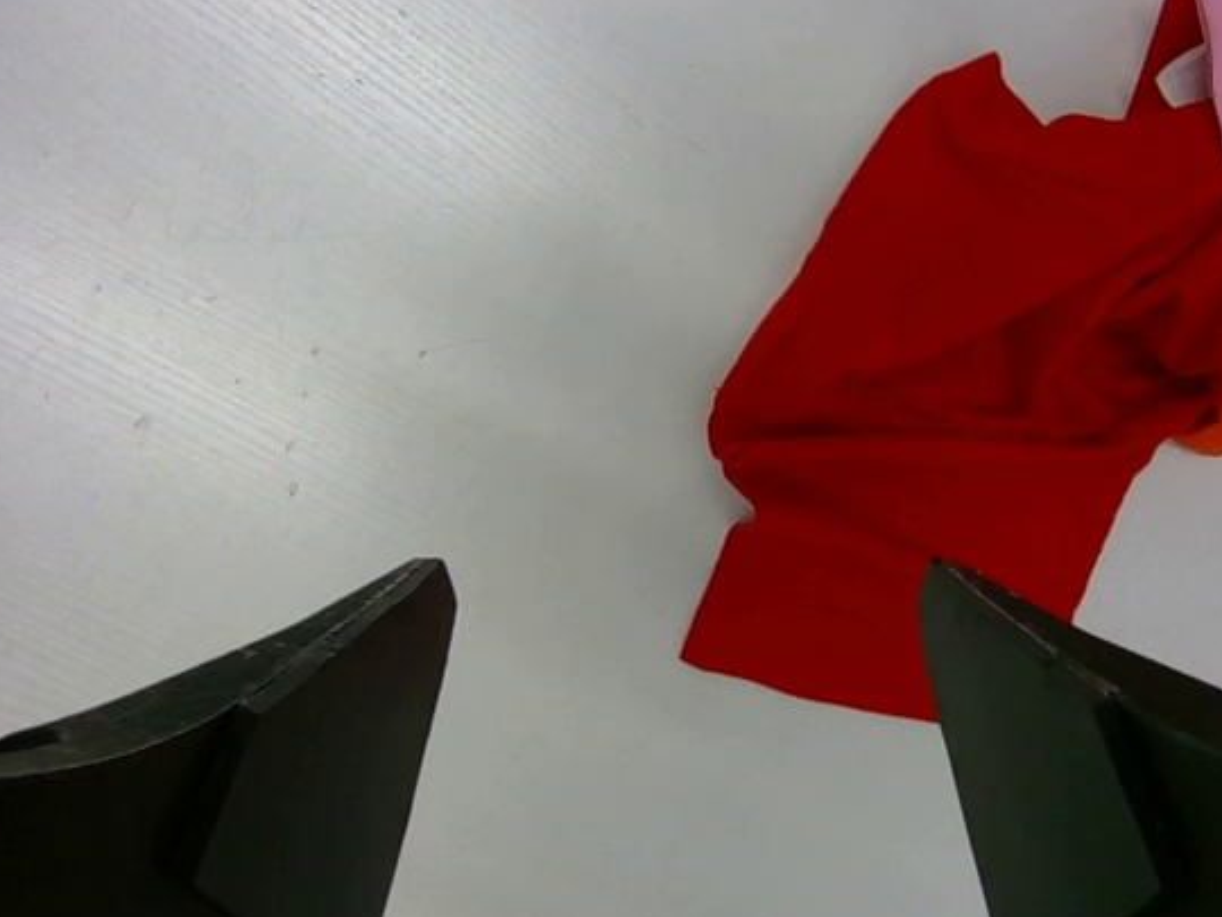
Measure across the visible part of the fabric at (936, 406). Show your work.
Physical span ~ 26.2 cm
Opposite edges: (688, 638), (1221, 141)
Span in pixels = sqrt((1221 - 688)**2 + (638 - 141)**2) = 729 px
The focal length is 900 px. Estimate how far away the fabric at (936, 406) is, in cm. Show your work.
Depth = focal length * physical span / span in pixels = 900 * 26.2 / 729 = 32.3 cm
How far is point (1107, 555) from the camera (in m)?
0.388
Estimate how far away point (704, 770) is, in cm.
37.9
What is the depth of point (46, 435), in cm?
29.9
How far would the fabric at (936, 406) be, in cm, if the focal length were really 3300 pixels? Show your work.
Depth = focal length * physical span / span in pixels = 3300 * 26.2 / 729 = 118.6 cm
